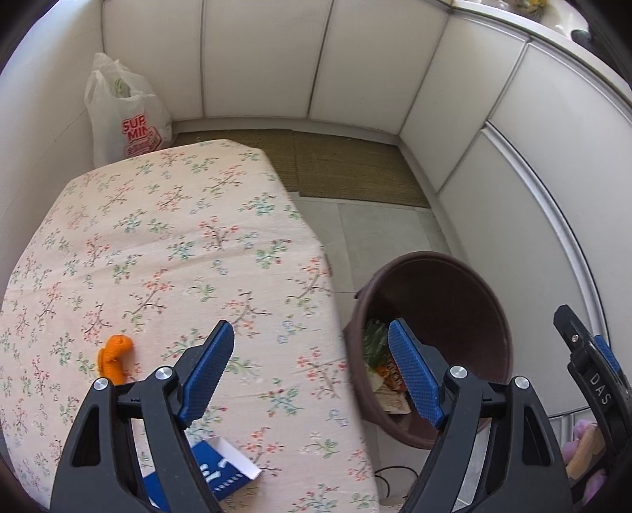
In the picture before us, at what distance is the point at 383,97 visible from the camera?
0.750m

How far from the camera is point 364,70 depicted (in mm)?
650

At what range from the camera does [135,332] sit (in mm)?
215

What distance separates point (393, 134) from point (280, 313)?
967 millimetres

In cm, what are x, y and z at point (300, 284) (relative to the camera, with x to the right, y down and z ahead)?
(-1.3, 2.7, 28.5)

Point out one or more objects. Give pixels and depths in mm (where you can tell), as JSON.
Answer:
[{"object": "bag", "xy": [126, 115], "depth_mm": 482}, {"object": "peel scrap", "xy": [115, 359], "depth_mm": 179}, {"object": "cabinets", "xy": [355, 59], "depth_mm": 612}, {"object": "box", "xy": [221, 469]}, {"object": "bin", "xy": [454, 311], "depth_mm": 351}]

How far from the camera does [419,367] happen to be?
3.12 inches

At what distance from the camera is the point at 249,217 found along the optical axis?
321 mm

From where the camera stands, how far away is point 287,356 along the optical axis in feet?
0.783

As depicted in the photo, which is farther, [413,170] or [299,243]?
[413,170]

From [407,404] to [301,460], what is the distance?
0.289 meters

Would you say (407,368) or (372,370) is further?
(372,370)

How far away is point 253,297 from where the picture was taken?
26.6 cm

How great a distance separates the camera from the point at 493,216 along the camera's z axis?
0.482 m

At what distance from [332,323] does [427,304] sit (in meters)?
0.212

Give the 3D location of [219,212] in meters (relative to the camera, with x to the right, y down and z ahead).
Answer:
(-0.128, -0.067, 0.318)

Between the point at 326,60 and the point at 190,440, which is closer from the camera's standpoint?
the point at 190,440

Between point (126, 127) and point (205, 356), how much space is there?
82.8cm
